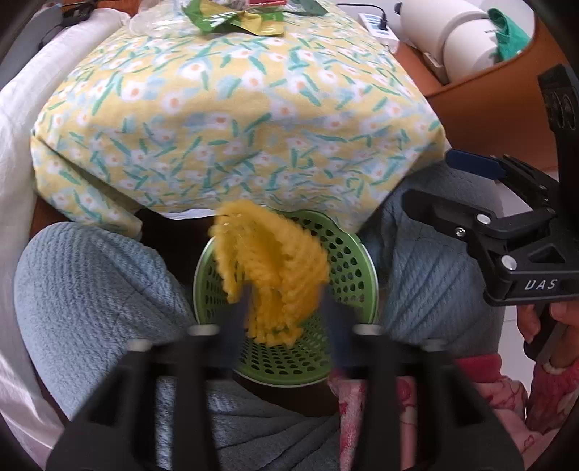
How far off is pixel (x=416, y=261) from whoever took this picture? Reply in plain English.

Close to 22.1 centimetres.

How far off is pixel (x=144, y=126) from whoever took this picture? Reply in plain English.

Close to 13.1 centimetres.

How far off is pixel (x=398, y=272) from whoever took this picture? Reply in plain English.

Close to 24.5 centimetres.

